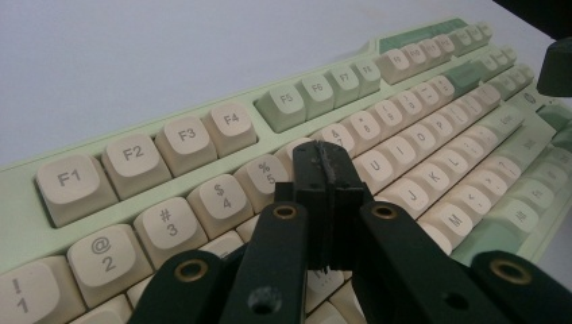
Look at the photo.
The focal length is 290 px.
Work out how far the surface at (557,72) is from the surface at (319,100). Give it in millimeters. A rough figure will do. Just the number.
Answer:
113
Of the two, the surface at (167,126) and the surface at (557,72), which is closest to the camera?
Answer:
surface at (167,126)
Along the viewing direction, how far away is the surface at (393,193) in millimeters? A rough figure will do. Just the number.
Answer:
126
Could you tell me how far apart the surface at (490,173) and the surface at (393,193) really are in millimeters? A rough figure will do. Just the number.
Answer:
63
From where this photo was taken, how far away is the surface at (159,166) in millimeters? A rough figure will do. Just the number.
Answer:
100
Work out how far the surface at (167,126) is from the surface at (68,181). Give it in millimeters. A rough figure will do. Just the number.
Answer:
35
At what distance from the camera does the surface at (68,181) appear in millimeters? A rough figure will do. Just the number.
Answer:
87
